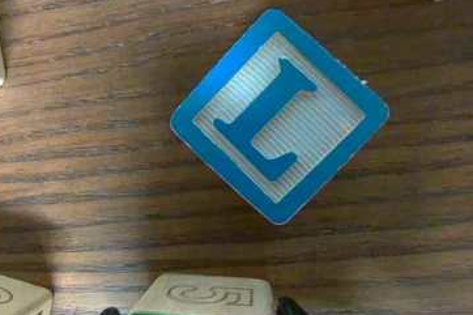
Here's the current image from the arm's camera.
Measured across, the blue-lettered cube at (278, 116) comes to 0.030 meters.
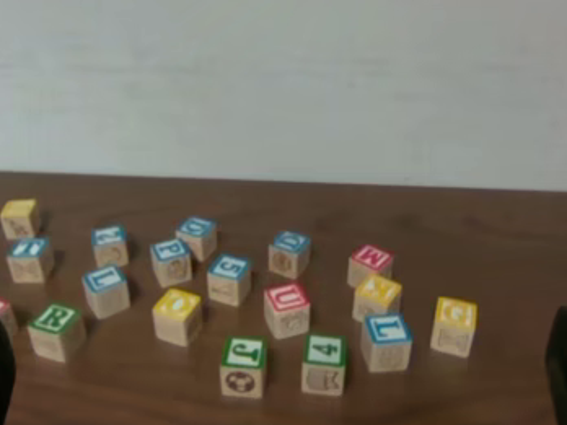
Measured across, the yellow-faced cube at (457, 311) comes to 0.031 meters.
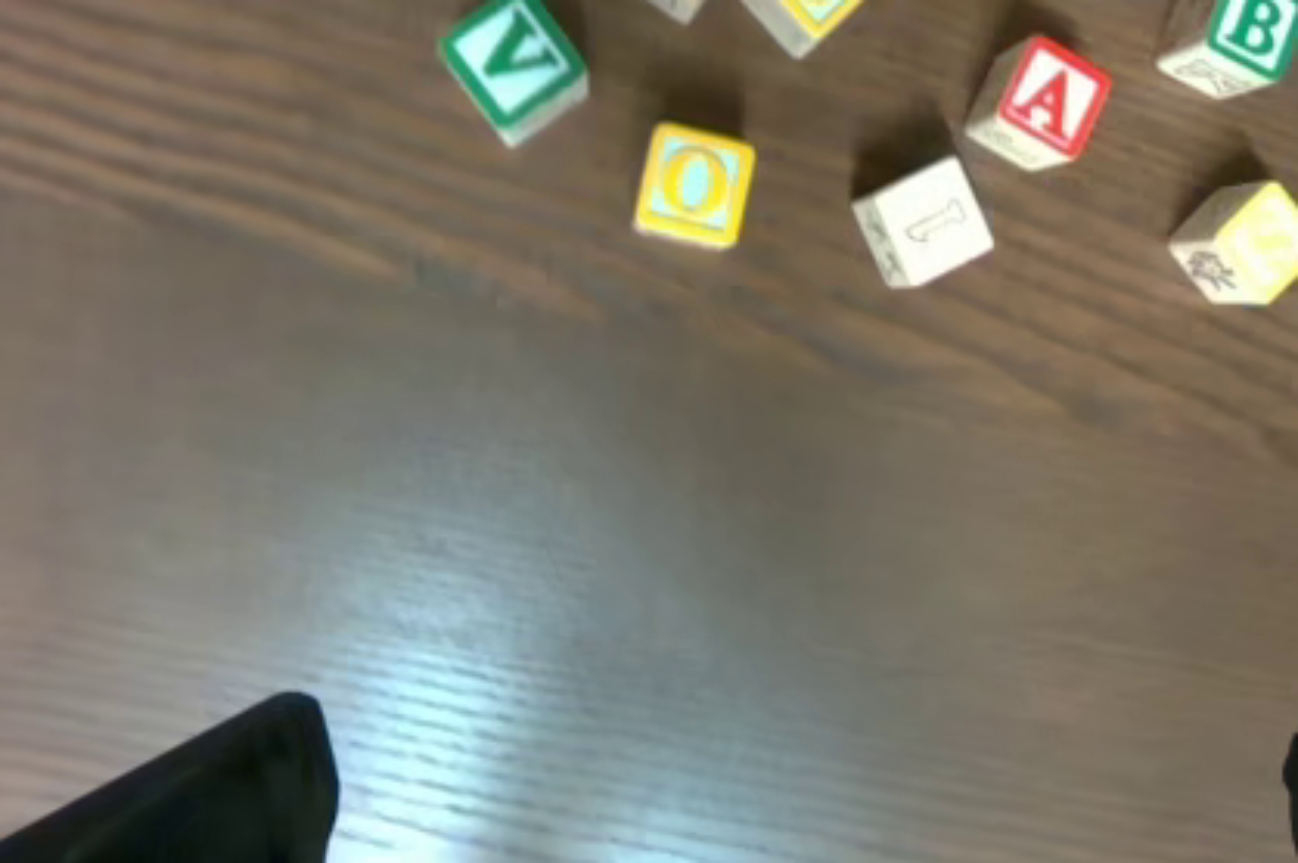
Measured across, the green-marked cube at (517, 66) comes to 0.030 meters.
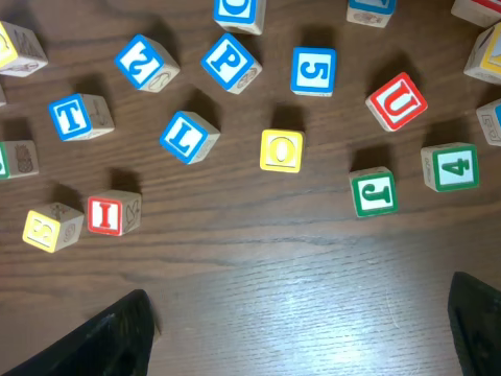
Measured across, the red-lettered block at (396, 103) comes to 0.033 meters.
